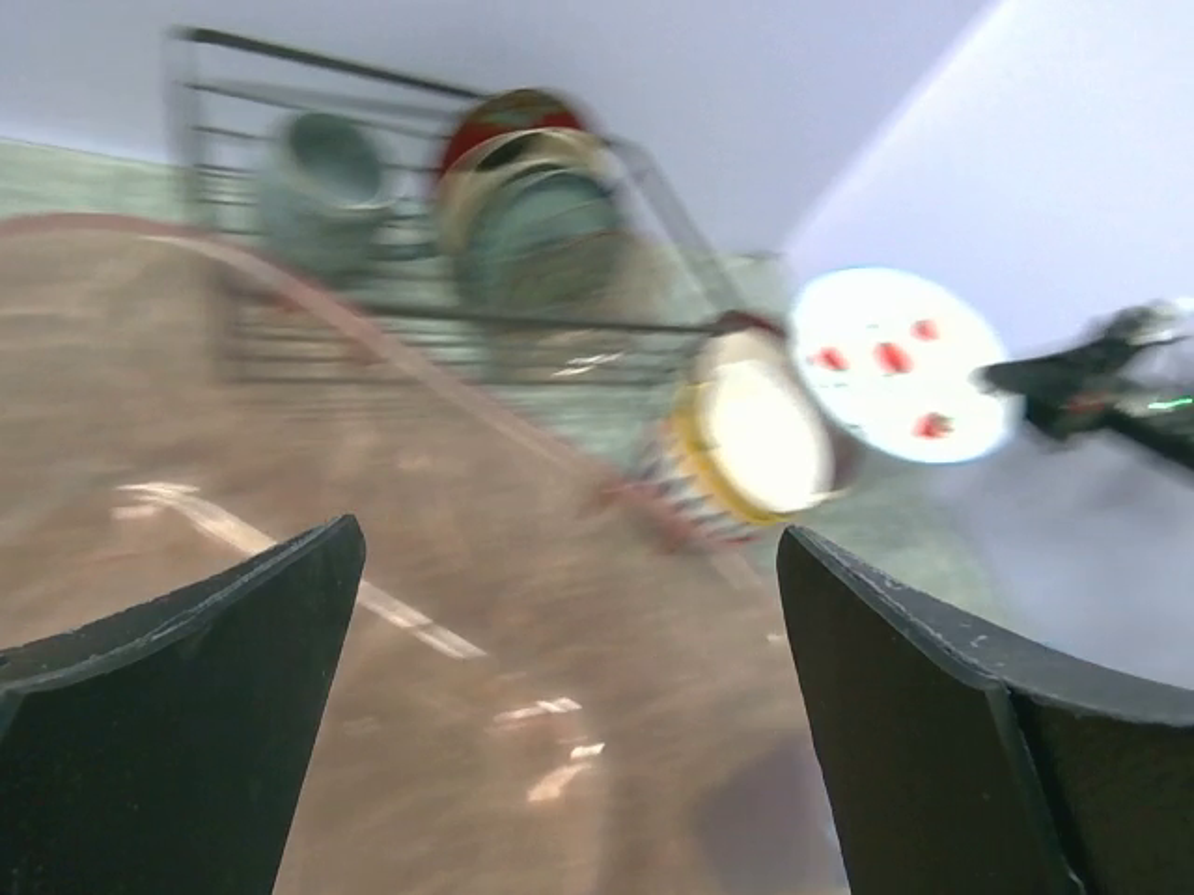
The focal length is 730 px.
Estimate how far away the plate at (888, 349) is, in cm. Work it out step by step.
Real size ≈ 20.8 cm
Edges: (802, 291), (1006, 439)
Apparent size = √((1006 − 802)² + (439 − 291)²) = 252 px
Depth = focal length × real size / apparent size = 730 × 20.8 / 252 = 60.3 cm
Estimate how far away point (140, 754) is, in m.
0.080
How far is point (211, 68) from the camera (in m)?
0.509
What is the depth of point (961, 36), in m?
0.805
